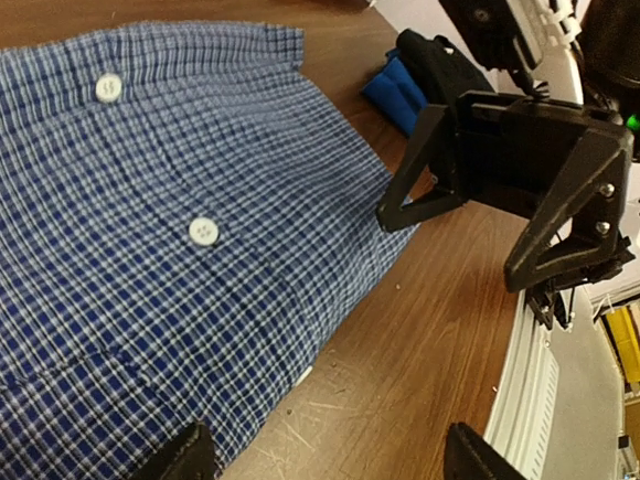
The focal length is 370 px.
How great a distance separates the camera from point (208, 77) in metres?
0.201

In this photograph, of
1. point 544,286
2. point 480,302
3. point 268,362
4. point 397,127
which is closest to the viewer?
point 268,362

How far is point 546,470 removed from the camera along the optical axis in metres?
0.309

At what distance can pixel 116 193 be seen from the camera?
0.450 ft

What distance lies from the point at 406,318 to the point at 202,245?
178mm

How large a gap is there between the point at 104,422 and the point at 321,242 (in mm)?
131

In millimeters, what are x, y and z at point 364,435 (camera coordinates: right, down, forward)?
(27, 120, 206)

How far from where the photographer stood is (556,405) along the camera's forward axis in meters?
0.376

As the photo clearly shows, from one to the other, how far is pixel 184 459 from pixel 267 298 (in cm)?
8.5

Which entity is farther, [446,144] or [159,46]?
[446,144]

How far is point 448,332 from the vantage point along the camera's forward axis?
0.978ft

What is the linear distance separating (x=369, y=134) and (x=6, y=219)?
12.28 inches

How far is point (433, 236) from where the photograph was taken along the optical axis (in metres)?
0.343

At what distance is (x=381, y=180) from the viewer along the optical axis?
265 mm

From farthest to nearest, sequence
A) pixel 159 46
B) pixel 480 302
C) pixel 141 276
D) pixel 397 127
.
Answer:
pixel 397 127, pixel 480 302, pixel 159 46, pixel 141 276

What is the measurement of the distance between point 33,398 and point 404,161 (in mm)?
195

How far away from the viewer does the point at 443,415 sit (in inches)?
9.95

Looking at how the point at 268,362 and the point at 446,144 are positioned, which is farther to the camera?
the point at 446,144

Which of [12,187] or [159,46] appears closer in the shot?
[12,187]

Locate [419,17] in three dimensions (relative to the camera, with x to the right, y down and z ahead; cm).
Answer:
(18.1, -41.1, 58.3)

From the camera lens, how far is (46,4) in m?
0.186

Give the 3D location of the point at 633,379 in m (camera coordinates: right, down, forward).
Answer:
(0.866, 0.375, 0.718)

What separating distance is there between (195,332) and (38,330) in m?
0.057
